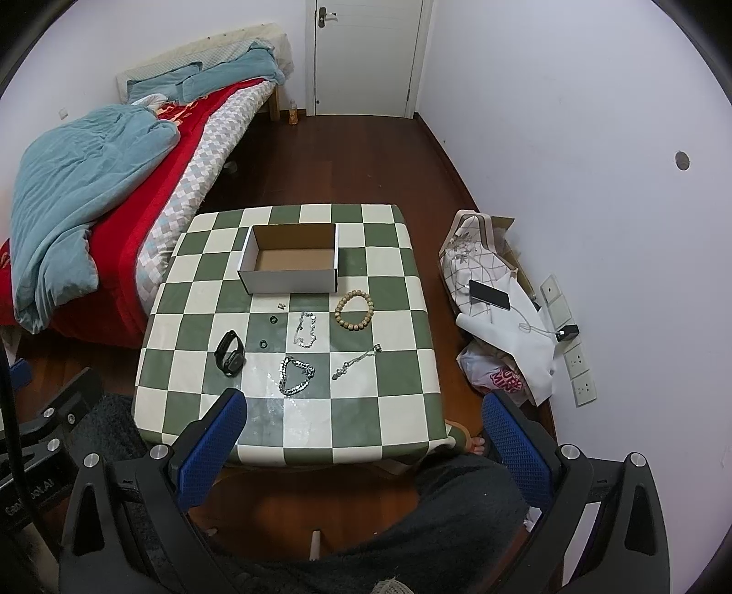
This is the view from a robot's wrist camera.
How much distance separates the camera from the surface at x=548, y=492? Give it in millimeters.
53mm from the camera.
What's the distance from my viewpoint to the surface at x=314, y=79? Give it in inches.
About 66.6in from the camera.
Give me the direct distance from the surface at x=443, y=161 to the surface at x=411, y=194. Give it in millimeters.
About 496mm apart.
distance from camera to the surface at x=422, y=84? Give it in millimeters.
Looks like 1773mm.
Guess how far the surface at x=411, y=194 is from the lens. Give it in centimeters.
Estimated at 145.2cm.
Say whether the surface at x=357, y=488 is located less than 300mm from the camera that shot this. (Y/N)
N
